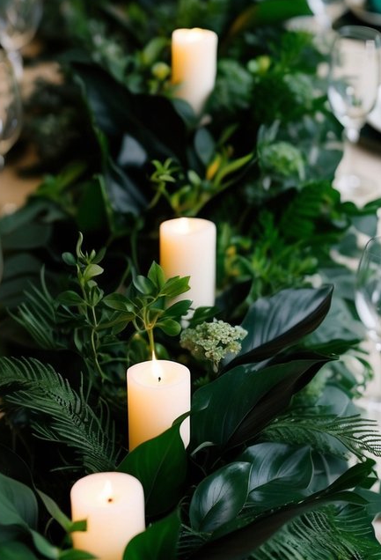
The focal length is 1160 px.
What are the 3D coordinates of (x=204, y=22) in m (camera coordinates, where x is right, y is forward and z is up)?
(0.02, 2.00, 0.44)

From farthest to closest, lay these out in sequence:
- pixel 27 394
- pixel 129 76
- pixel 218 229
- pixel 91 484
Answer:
pixel 129 76
pixel 218 229
pixel 27 394
pixel 91 484

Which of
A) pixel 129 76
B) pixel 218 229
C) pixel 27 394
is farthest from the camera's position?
pixel 129 76

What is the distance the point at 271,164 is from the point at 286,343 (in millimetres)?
460

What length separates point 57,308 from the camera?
1.25 m

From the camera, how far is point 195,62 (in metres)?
1.67

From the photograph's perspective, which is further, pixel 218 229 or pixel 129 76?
pixel 129 76

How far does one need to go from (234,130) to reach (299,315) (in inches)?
19.6

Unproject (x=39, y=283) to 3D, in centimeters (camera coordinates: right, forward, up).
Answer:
(-19, 144, 0)

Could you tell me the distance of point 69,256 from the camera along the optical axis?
3.40 ft

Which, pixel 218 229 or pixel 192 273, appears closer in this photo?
pixel 192 273

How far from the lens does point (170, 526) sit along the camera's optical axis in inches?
33.1

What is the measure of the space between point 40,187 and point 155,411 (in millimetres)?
729

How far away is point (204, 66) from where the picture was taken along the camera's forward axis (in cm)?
167

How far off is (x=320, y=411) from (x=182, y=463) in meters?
0.23

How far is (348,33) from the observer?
5.96ft

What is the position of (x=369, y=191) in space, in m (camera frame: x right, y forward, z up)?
(0.28, 1.84, 0.14)

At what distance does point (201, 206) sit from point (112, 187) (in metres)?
0.12

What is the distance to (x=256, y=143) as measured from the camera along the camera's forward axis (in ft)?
4.97

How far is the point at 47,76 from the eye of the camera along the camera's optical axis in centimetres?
227

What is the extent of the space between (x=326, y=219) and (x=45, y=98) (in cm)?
68

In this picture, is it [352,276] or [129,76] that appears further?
[129,76]

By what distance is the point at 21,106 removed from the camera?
69.1 inches
